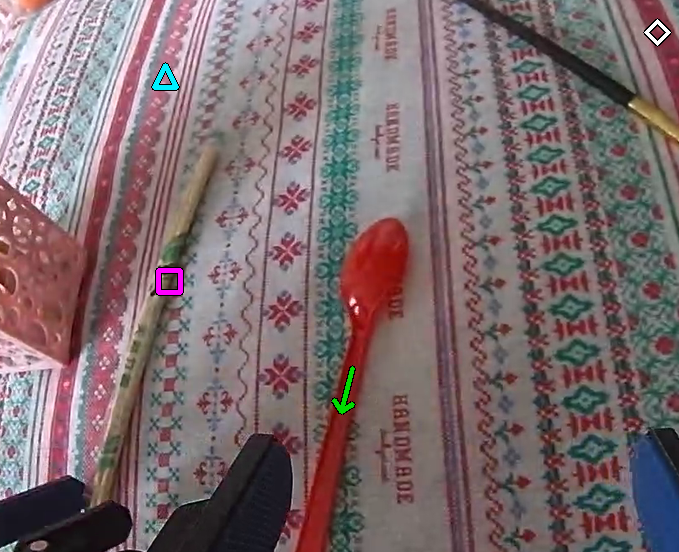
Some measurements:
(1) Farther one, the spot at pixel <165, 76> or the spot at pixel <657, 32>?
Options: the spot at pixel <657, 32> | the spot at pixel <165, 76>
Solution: the spot at pixel <165, 76>
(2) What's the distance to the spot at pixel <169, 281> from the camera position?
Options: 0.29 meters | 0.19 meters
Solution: 0.29 meters
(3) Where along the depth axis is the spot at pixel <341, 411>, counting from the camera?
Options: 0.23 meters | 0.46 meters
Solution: 0.23 meters
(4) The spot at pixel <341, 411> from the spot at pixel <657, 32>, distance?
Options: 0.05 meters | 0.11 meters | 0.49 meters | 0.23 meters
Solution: 0.23 meters
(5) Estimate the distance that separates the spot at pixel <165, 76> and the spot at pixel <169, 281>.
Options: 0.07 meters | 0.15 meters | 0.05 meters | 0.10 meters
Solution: 0.15 meters
